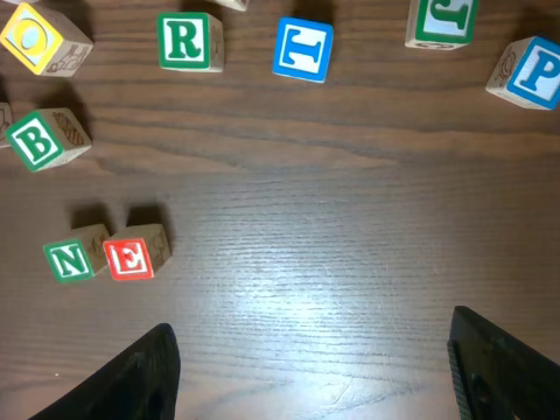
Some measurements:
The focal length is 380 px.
Which way would a fan aimed from the blue cube at pixel x=303, y=35 at the red-faced cube at pixel x=138, y=251 push the air, right or left as seen by the camera?

left

To list the blue cube at pixel x=303, y=35 after the red-faced cube at pixel x=138, y=251 when naming things across the image from one edge to the other, which edge, right or left, do you begin at?

left

